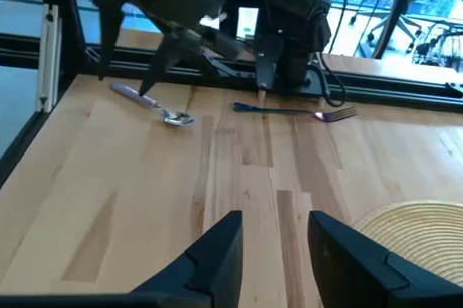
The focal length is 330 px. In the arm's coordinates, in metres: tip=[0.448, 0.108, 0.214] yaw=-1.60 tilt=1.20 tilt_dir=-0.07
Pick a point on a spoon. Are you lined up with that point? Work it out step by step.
Spoon: at (158, 105)
Going straight down, the gripper lands: below the picture
Gap right in the picture: about -0.137 m
Gap up in the picture: about 0.374 m
Picture right, in the arm's axes = (cos(yaw), sin(yaw)) = (cos(-1.60), sin(-1.60)) = (-0.029, -1.000)
Picture up, in the arm's axes = (-sin(yaw), cos(yaw)) = (1.000, -0.029)
Move = gap right * picture right + gap up * picture up = -0.137 * (-0.029, -1.000) + 0.374 * (1.000, -0.029) = (0.378, 0.126) m
New position = tip + move = (0.448, 0.108) + (0.378, 0.126) = (0.826, 0.234) m
Distance to move = sqrt(0.378^2 + 0.126^2) = 0.398 m
Lined up (within 0.02 m)? 0.398 >= 0.02, so no
